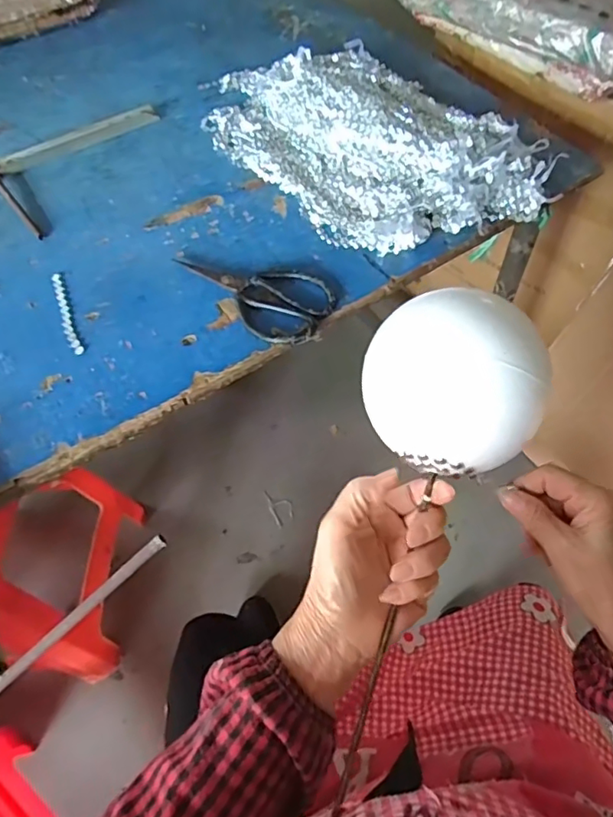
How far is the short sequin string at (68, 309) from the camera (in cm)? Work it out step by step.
Edge pixels: (54, 273), (79, 356)
True size ≈ 8.9 cm
Size in pixels = √((79 - 54)² + (356 - 273)²) = 87 px
Focal length ≈ 550 px
Depth = focal length × true size / size in pixels = 550 × 8.9 / 87 = 56.3 cm
